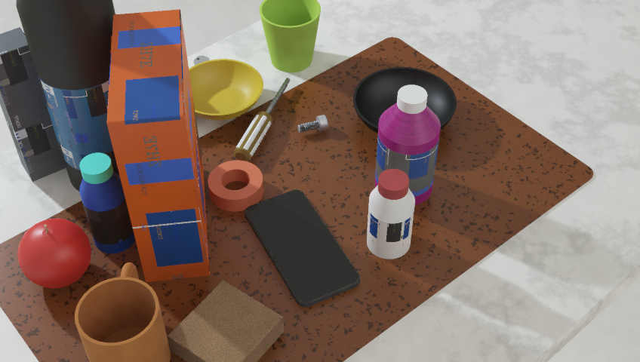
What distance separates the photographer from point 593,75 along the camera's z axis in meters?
1.099

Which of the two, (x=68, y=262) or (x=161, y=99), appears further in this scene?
(x=68, y=262)

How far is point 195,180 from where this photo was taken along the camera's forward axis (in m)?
0.796

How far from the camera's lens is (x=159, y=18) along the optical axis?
813 millimetres

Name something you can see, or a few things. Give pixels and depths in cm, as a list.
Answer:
- screwdriver (257, 129): 99.8 cm
- bottle (409, 140): 87.4 cm

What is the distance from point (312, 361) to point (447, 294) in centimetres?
15.6

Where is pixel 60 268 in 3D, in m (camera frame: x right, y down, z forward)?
(-0.250, 0.084, 0.827)

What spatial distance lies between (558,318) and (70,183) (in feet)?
1.797

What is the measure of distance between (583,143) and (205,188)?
44.5 centimetres

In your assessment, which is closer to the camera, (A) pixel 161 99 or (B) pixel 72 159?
(A) pixel 161 99

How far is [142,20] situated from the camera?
2.659 feet

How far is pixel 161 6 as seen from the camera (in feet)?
9.216

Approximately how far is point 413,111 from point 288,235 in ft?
0.606

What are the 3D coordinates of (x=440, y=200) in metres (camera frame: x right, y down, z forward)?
(0.133, 0.022, 0.947)

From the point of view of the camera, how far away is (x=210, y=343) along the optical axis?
0.790 metres

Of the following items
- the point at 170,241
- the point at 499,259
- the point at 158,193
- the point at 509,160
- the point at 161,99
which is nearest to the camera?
the point at 161,99

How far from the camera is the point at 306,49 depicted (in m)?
1.081

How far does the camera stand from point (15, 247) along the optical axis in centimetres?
90.3
